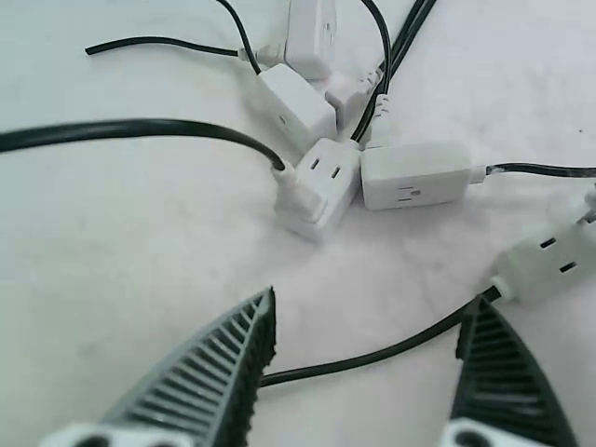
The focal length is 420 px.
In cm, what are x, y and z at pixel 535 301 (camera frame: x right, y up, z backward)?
(10.2, -3.3, -18.1)

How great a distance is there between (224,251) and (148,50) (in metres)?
0.174

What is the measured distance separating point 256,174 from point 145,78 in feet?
0.394

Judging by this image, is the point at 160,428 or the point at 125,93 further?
the point at 125,93

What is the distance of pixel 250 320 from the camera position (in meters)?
0.108

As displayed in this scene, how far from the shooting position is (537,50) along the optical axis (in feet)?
0.776

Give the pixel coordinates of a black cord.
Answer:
(373, 356)

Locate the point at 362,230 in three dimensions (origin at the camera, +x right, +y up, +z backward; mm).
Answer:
(32, -3, -211)

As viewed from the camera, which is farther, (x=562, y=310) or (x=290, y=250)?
(x=290, y=250)

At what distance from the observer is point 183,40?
0.299m

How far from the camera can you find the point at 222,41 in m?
0.291

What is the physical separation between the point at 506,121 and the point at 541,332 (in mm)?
109

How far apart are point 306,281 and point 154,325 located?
80 millimetres

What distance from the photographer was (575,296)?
18.0 centimetres

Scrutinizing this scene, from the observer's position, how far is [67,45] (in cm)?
32.4

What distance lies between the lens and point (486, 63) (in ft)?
0.785

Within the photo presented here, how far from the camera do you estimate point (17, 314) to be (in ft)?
0.754

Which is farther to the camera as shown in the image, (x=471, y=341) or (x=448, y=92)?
(x=448, y=92)

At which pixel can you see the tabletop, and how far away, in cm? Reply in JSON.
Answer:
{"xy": [141, 262], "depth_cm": 22.9}
